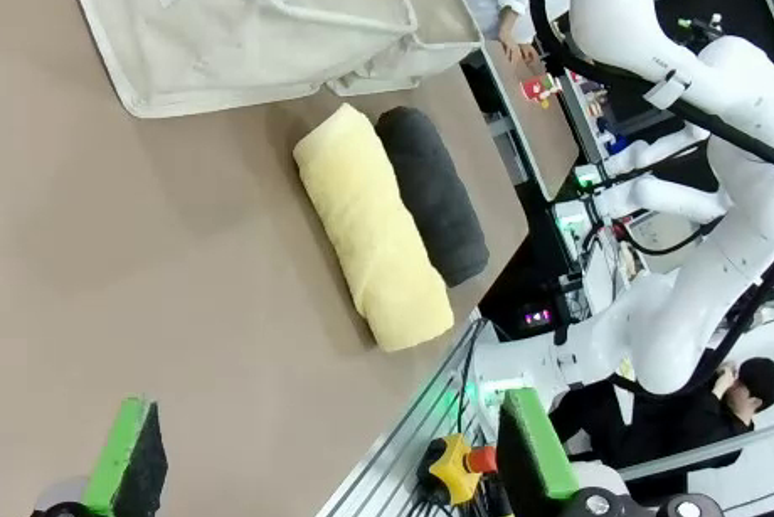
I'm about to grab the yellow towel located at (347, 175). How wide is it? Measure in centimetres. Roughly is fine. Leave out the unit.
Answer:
7
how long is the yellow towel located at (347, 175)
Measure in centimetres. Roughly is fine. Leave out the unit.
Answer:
21
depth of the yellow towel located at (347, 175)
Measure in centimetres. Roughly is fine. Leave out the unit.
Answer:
53
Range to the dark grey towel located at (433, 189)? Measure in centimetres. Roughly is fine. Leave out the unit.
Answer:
66
